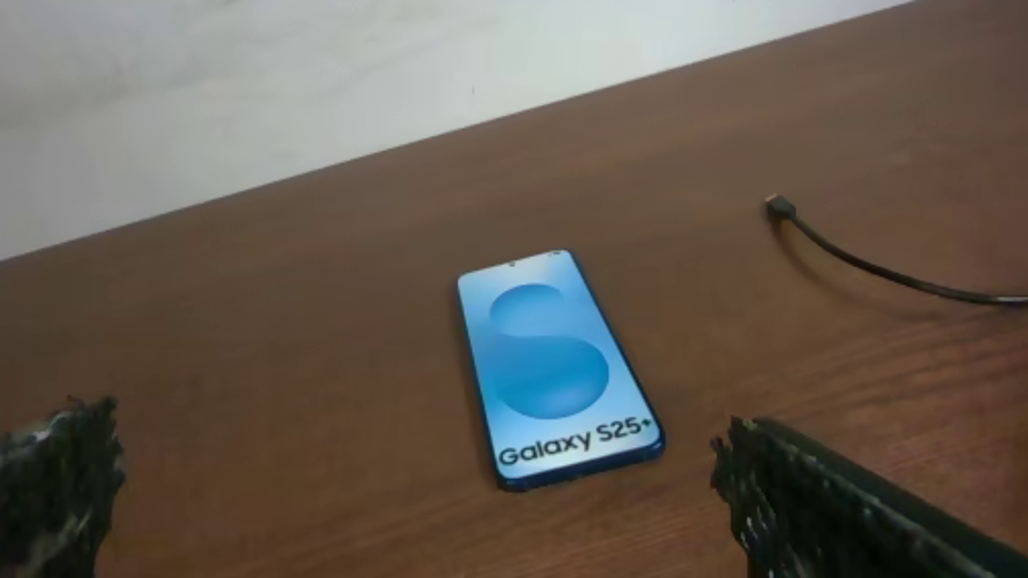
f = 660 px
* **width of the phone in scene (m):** 0.073
